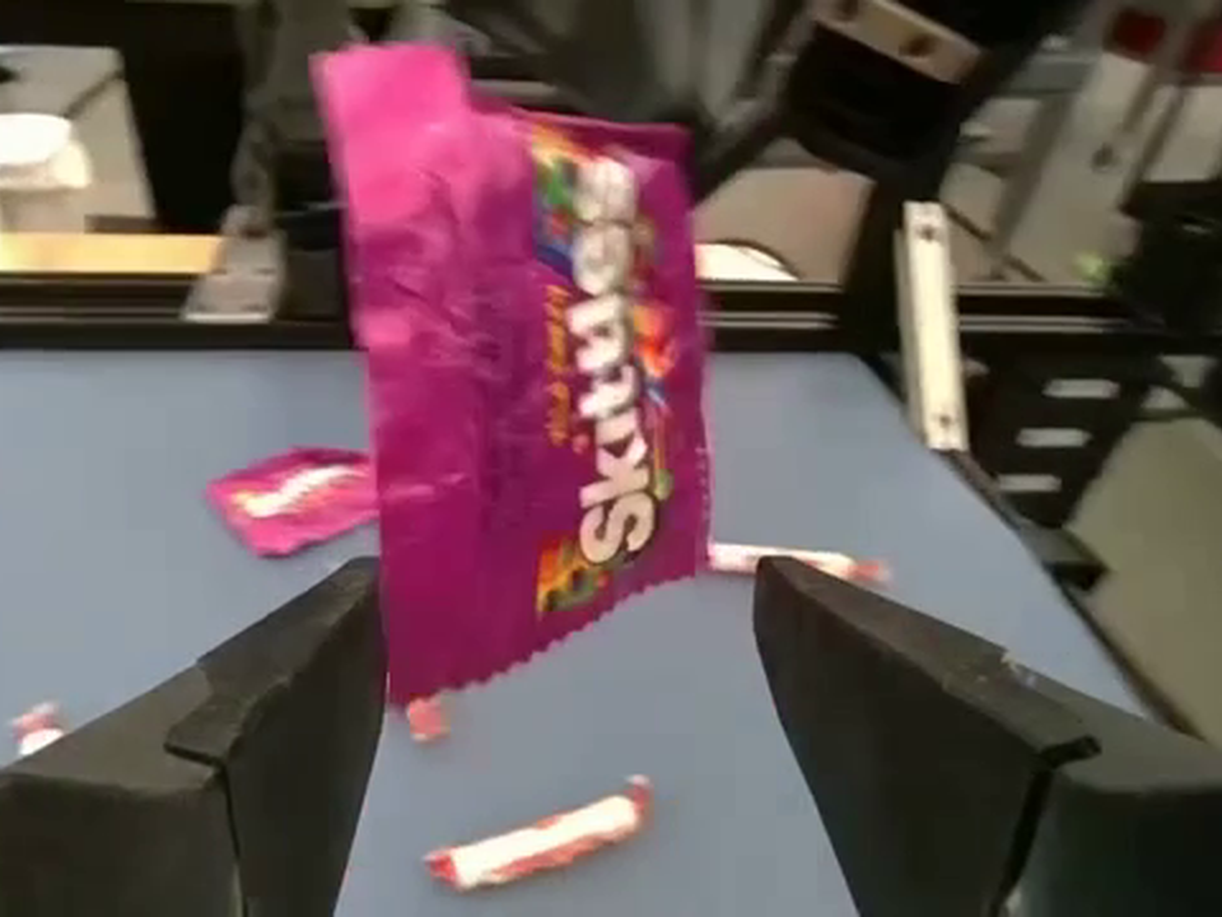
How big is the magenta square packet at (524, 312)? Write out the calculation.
Real size ≈ 6.5 cm
Opposite edges: (499, 105), (563, 636)
Apparent size = √((563 − 499)² + (636 − 105)²) = 535 px
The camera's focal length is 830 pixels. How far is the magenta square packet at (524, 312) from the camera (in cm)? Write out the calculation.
Distance = focal length × real size ÷ apparent size = 830 × 6.5 ÷ 535 = 10.1 cm
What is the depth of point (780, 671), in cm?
10.0
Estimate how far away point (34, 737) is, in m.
0.29
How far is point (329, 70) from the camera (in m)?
0.09
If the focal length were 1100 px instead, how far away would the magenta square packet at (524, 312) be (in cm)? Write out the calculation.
Distance = focal length × real size ÷ apparent size = 1100 × 6.5 ÷ 535 = 13.4 cm
